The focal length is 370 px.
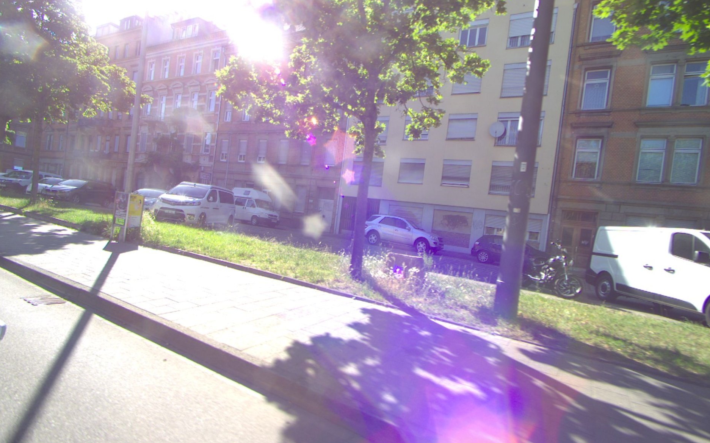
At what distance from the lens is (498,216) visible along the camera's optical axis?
21.7 m

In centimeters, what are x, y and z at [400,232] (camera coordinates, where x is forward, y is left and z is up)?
(2040, -247, -60)

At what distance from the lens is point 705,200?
17063 mm

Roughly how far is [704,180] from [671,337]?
1621 cm

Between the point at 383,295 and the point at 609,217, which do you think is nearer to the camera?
the point at 383,295

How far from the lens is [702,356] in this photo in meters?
4.90

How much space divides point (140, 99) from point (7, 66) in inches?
282

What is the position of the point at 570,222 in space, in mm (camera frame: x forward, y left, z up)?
(19959, -11535, -34)

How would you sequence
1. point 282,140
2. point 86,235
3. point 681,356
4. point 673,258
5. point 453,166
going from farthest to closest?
point 282,140
point 453,166
point 86,235
point 673,258
point 681,356

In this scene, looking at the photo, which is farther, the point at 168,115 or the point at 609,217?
the point at 168,115

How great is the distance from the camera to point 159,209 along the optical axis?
15.3 metres

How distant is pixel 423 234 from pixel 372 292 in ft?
44.7

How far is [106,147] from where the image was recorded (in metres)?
44.3

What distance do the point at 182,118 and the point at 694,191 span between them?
122 feet

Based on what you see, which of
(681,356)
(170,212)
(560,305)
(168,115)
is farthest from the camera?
(168,115)

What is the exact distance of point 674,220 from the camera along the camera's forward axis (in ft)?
58.4

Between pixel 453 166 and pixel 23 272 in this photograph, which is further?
pixel 453 166

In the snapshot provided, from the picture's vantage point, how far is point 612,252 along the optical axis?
9843 mm

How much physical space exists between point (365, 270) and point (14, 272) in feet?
20.1

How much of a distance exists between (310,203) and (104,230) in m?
18.4

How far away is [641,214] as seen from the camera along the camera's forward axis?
18.3m

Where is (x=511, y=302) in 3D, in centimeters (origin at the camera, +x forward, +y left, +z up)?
(569, -240, -119)

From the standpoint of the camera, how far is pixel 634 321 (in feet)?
22.0
